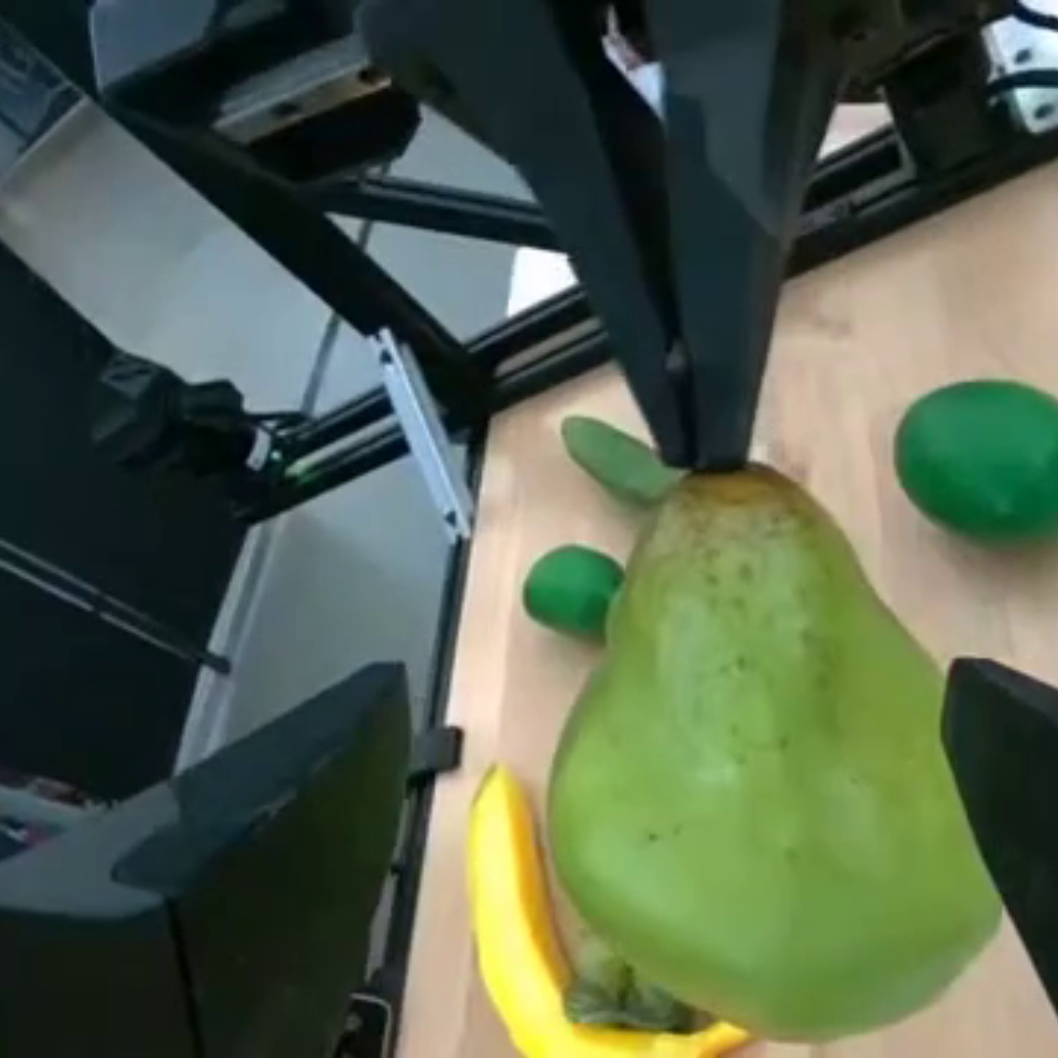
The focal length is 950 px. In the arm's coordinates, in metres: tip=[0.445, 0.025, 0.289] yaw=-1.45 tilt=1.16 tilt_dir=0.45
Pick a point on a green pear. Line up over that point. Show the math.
Green pear: at (771, 768)
Spot straight below the gripper: (794, 788)
Offset right in the picture ≈ -0.003 m
Offset up in the picture ≈ 0.003 m
Picture right, in the arm's axes = (cos(yaw), sin(yaw)) = (cos(-1.45), sin(-1.45)) = (0.121, -0.993)
Picture up, in the arm's axes = (-sin(yaw), cos(yaw)) = (0.993, 0.121)
Move = offset right × picture right + offset up × picture up = -0.003 × (0.121, -0.993) + 0.003 × (0.993, 0.121) = (0.003, 0.003) m
Target = tip + move = (0.445, 0.025) + (0.003, 0.003) = (0.448, 0.028) m
Distance to move = √(0.003² + 0.003²) = 0.004 m
Lined up already (within 0.02 m)? 0.004 < 0.02, so yes
